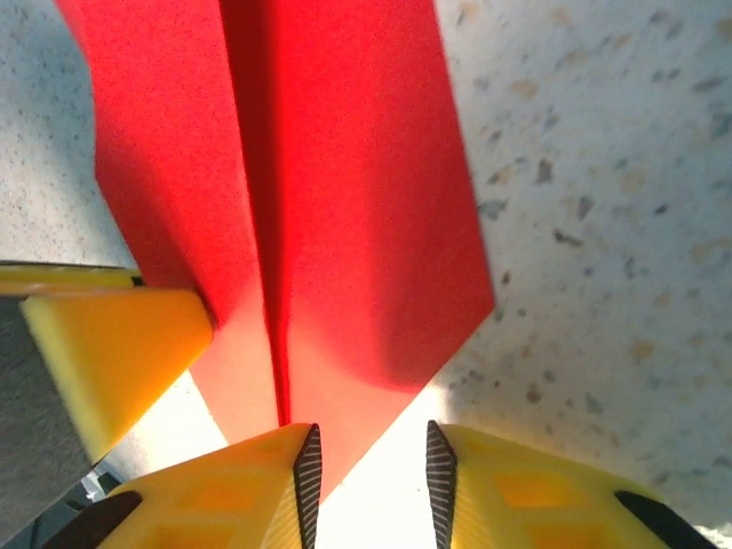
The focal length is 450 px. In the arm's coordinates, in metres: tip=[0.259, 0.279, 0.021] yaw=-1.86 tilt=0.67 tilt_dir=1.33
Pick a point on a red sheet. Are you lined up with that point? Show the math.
Red sheet: at (336, 263)
Where the gripper would land if lowered straight down: (408, 410)
Gap right in the image: about -0.017 m
Gap up in the image: about 0.033 m
Image right, in the arm's axes = (cos(yaw), sin(yaw)) = (cos(-1.86), sin(-1.86)) = (-0.285, -0.958)
Image up, in the arm's axes = (-sin(yaw), cos(yaw)) = (0.958, -0.285)
Move = gap right * image right + gap up * image up = -0.017 * (-0.285, -0.958) + 0.033 * (0.958, -0.285) = (0.036, 0.007) m
Target = tip + move = (0.259, 0.279) + (0.036, 0.007) = (0.295, 0.286) m
Length of the move = sqrt(0.036^2 + 0.007^2) = 0.037 m
Lined up (within 0.02 m)? 0.037 >= 0.02, so no
